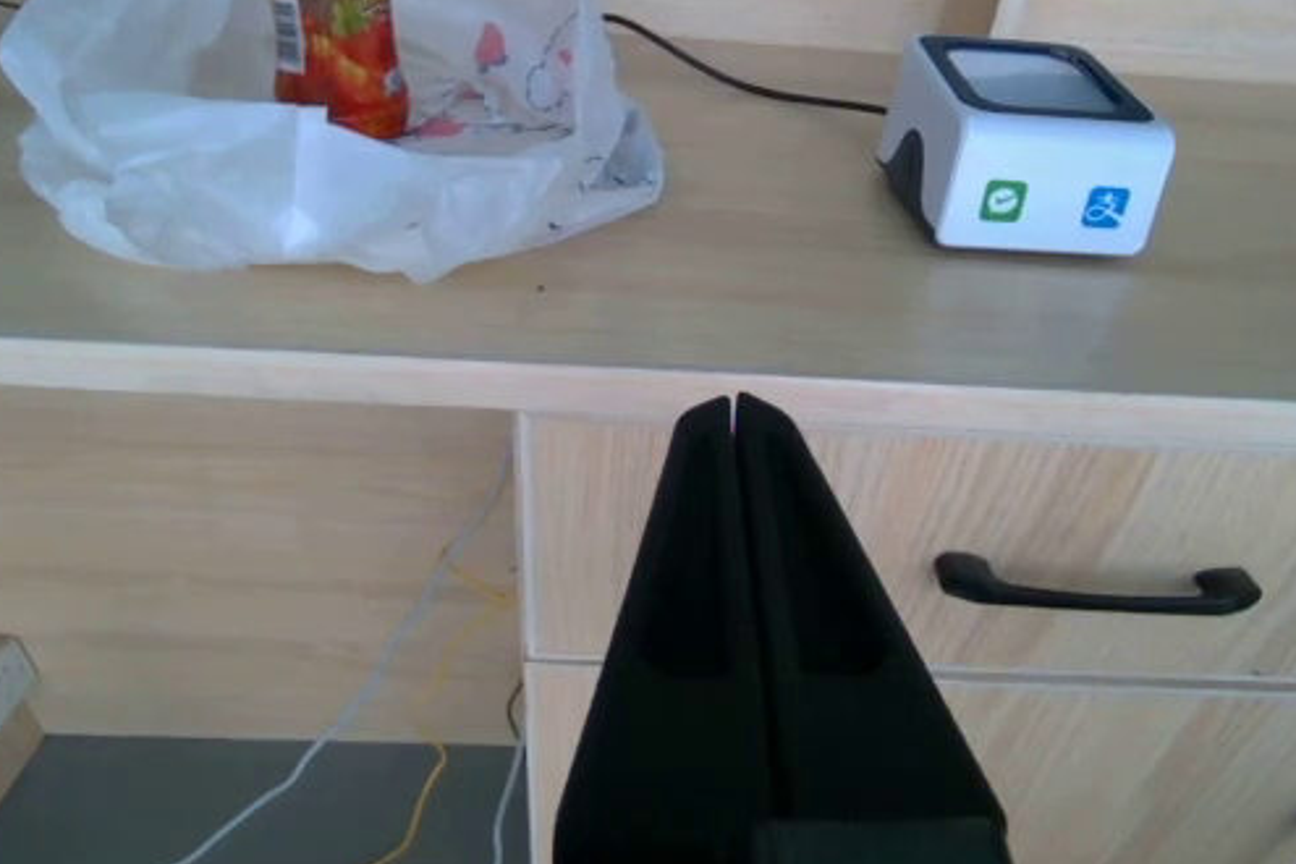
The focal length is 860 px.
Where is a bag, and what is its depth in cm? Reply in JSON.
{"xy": [333, 166], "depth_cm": 24.1}
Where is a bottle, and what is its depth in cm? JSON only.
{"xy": [333, 35], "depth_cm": 38.9}
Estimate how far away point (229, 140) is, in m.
0.23
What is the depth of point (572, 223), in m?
0.34
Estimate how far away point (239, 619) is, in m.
1.02
